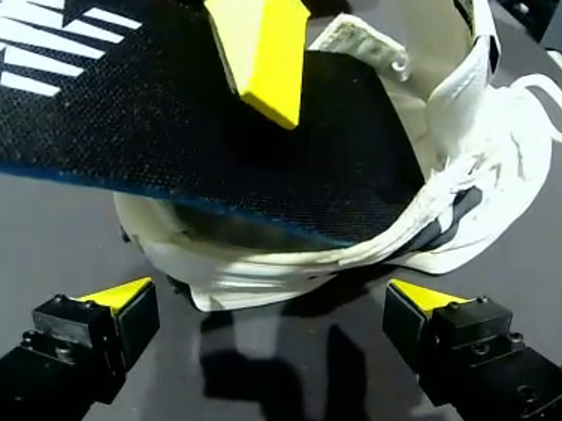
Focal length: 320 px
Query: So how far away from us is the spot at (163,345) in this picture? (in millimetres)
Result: 182mm
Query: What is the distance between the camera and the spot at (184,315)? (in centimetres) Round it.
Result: 19cm
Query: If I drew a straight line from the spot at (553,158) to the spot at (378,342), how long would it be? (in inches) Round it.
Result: 9in
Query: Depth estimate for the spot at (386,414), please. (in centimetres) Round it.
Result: 16cm
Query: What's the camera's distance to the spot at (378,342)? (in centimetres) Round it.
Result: 18cm
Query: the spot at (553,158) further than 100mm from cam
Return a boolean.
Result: true
